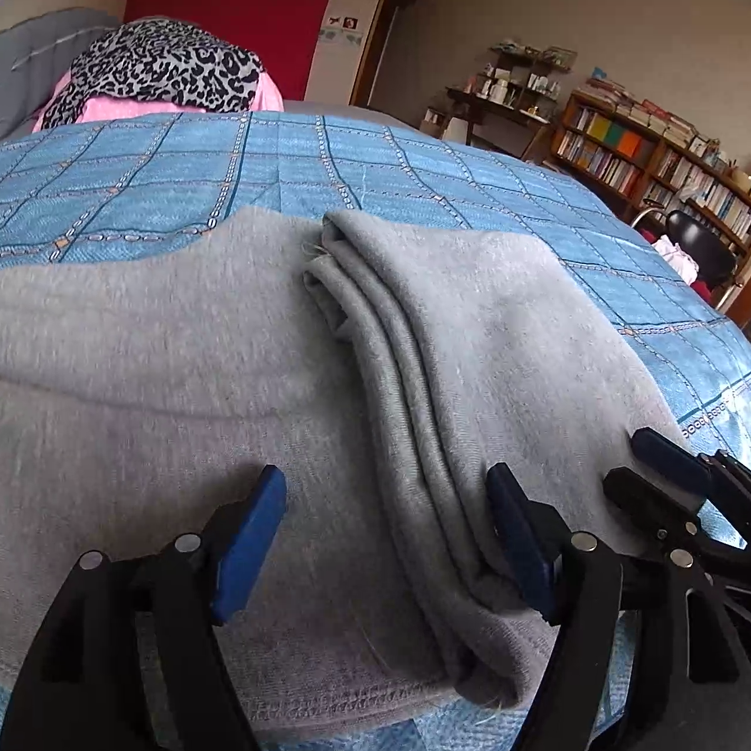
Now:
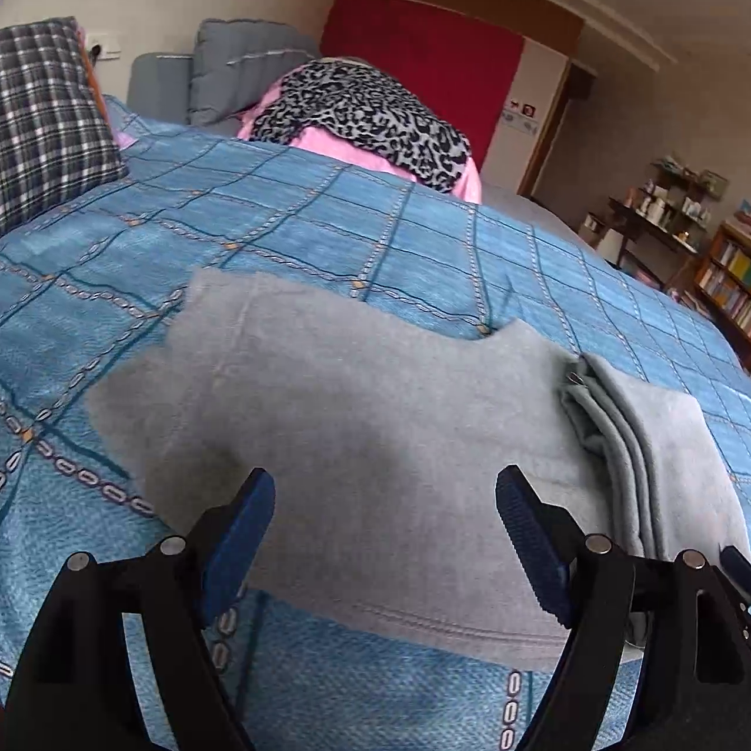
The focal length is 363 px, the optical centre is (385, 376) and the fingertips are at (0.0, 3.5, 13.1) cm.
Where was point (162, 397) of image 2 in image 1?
out of view
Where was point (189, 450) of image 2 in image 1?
out of view
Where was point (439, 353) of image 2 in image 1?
[114, 283]
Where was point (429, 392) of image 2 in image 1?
[74, 343]
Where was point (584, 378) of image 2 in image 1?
[328, 245]
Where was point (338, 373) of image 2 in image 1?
out of view
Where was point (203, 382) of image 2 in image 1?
out of view
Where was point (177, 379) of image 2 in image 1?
out of view
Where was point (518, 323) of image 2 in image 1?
[247, 209]
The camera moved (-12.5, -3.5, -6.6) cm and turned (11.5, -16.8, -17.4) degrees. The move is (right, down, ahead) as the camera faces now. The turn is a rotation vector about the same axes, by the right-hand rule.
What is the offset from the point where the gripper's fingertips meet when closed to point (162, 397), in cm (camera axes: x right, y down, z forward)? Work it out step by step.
Same point in image 1: out of view, so can't triangulate
Depth by eye ≈ 15.5 cm
Right of the camera ≈ -11.0 cm
Down from the camera ≈ 1.1 cm
From the fingertips = (right, down, depth) − fingertips = (-11.0, 1.1, 15.5) − (0.0, 3.5, 13.1) = (-11.0, -2.4, 2.4) cm
Between the fingers? no
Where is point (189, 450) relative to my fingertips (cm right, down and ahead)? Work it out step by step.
Same point in image 1: out of view, so can't triangulate
Depth by eye ≈ 14.2 cm
Right of the camera ≈ -8.7 cm
Down from the camera ≈ 3.3 cm
From the fingertips = (right, down, depth) − fingertips = (-8.7, 3.3, 14.2) − (0.0, 3.5, 13.1) = (-8.7, -0.2, 1.1) cm
Between the fingers? no
